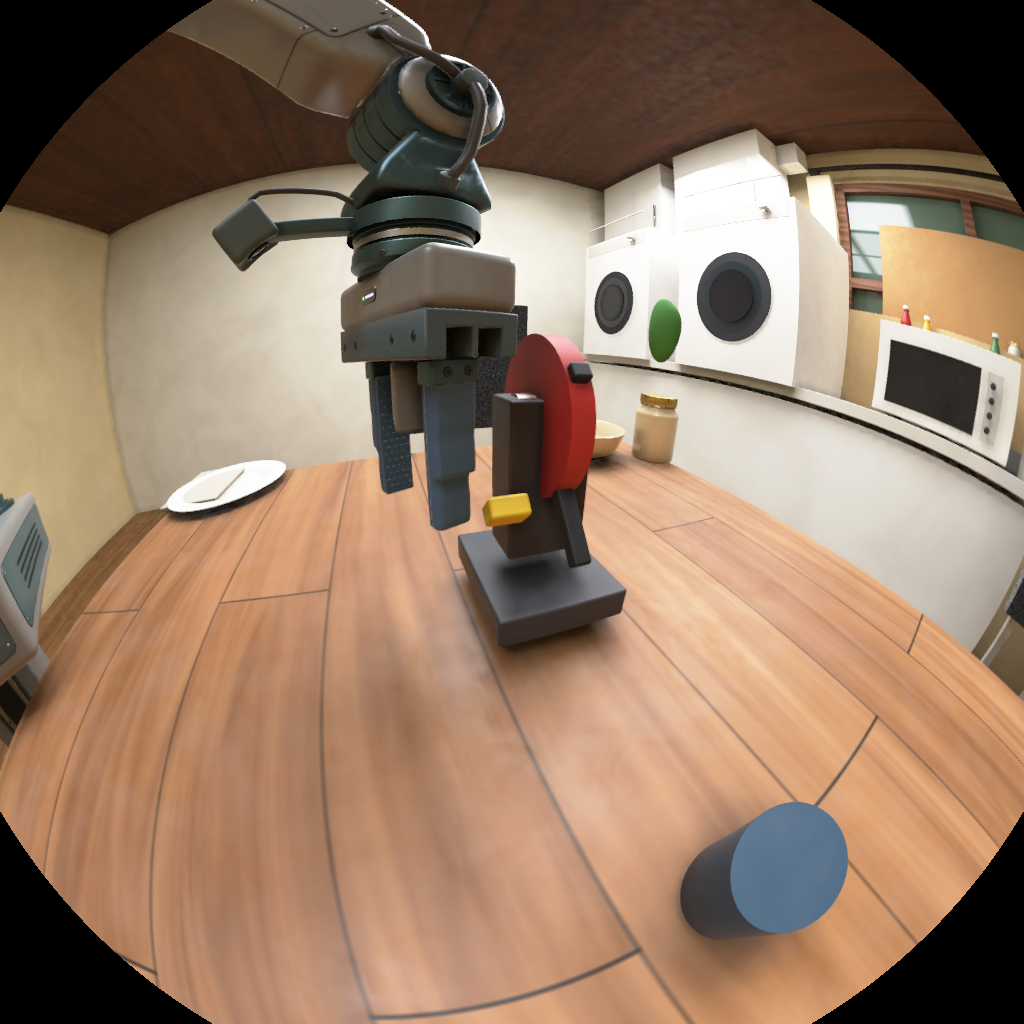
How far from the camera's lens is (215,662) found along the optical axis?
0.585 feet

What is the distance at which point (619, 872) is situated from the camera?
0.303ft

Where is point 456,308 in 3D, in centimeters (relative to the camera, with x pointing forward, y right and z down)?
(12.2, -2.2, -7.9)

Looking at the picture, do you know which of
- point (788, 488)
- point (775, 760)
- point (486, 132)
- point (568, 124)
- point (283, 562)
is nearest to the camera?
point (486, 132)

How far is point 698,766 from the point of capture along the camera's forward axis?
0.450 feet

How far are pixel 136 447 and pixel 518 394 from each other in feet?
11.666

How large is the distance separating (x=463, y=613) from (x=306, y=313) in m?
2.731

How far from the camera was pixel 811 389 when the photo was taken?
1.030 meters

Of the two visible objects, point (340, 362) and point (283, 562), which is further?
point (340, 362)

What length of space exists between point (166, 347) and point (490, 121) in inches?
127.30

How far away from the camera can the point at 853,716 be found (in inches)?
5.25

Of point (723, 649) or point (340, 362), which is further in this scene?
point (340, 362)

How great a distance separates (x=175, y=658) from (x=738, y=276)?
5.925 ft

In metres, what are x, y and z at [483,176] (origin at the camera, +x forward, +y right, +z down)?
(1.930, -0.225, -2.644)

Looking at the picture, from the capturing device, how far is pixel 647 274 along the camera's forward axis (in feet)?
4.997

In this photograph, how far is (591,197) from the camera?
2241 millimetres

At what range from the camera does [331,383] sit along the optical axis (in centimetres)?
230.4

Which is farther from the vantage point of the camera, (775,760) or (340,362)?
(340,362)

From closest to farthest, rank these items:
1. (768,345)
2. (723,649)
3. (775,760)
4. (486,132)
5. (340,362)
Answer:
(486,132) < (775,760) < (723,649) < (768,345) < (340,362)

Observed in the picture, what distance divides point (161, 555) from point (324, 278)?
8.440 ft

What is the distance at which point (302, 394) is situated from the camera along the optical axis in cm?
225.1

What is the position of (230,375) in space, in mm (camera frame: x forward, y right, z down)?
(1957, -2109, -1023)

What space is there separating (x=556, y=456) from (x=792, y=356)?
53.50 inches
